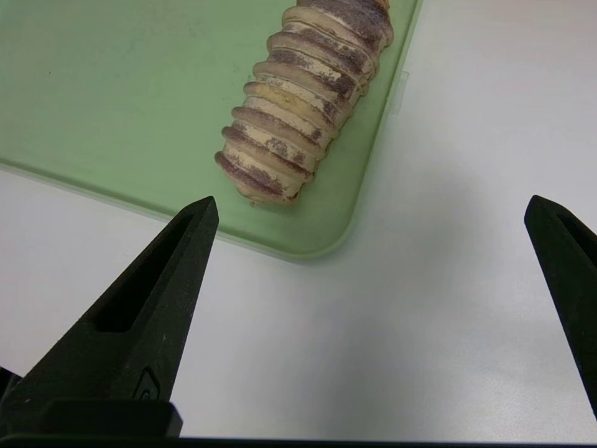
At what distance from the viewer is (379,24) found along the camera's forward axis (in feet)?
0.803

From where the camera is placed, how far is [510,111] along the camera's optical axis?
239mm

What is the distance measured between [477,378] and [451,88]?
0.178 metres

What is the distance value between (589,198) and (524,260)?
52 millimetres

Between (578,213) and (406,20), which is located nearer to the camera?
(578,213)

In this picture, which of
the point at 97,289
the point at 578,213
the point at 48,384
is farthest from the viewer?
the point at 97,289

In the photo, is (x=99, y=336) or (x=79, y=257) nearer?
(x=99, y=336)

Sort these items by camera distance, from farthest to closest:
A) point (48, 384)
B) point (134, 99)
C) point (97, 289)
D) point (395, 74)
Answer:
point (134, 99)
point (97, 289)
point (395, 74)
point (48, 384)

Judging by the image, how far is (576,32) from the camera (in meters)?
0.236

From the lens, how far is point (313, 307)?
0.254 meters

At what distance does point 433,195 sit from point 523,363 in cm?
10.9

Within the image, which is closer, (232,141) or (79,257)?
(232,141)

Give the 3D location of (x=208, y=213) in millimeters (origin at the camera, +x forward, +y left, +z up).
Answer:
(114, 25, 3)

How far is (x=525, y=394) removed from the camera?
0.684 feet

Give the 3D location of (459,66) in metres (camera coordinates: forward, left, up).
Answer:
(0.254, -0.105, 0.103)

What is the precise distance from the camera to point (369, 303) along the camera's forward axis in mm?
244

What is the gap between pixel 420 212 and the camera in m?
0.244

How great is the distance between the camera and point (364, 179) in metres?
0.256

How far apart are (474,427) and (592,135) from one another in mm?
182

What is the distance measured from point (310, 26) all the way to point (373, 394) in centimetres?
22.2

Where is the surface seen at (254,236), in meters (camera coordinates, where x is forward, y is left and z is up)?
(0.274, 0.029, -0.009)

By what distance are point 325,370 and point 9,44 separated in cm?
38.9

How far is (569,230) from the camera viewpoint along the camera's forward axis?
9.4 cm
